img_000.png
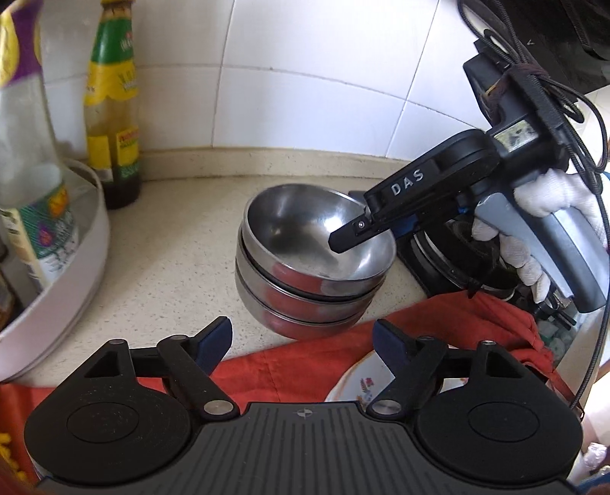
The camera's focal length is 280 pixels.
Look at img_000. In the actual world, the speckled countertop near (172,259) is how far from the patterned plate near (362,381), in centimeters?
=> 21.3 cm.
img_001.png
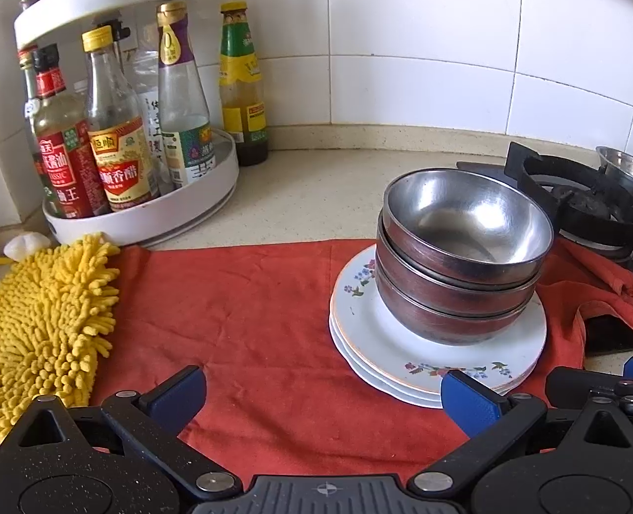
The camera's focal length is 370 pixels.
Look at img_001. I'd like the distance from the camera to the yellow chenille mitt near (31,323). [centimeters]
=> 29.4 cm.
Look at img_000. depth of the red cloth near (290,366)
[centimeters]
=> 21.3 cm.
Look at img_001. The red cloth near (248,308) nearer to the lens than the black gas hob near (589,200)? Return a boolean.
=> True
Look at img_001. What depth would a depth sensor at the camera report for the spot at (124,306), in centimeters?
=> 32.6 cm.
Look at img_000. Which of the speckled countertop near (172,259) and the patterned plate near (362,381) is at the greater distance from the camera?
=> The speckled countertop.
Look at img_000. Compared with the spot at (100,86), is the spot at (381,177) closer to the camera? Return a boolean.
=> False
